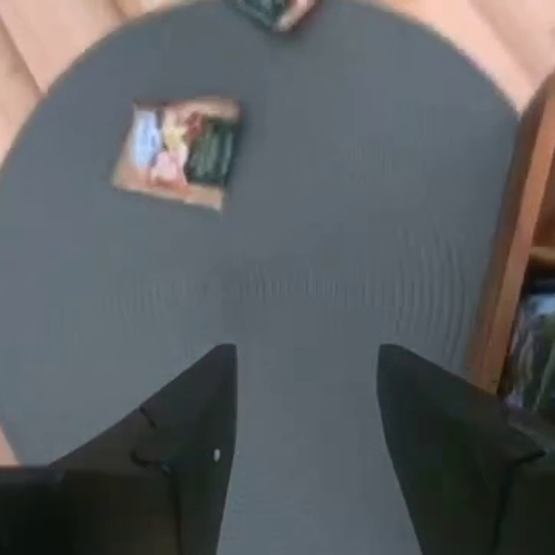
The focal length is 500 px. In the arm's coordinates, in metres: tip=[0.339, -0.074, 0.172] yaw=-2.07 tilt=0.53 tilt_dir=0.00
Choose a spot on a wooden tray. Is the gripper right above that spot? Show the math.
Wooden tray: pixel (517, 262)
Where the gripper would land: (372, 343)
Offset right in the picture ≈ 0.067 m
Offset up in the picture ≈ 0.038 m
Picture right, in the arm's axes = (cos(yaw), sin(yaw)) = (cos(-2.07), sin(-2.07)) = (-0.479, -0.878)
Picture up, in the arm's axes = (-sin(yaw), cos(yaw)) = (0.878, -0.479)
Move = offset right * picture right + offset up * picture up = 0.067 * (-0.479, -0.878) + 0.038 * (0.878, -0.479) = (0.001, -0.077) m
New position = tip + move = (0.339, -0.074) + (0.001, -0.077) = (0.340, -0.151) m
Distance to move = sqrt(0.001^2 + (-0.077)^2) = 0.077 m
Lined up (within 0.02 m)? 0.077 >= 0.02, so no
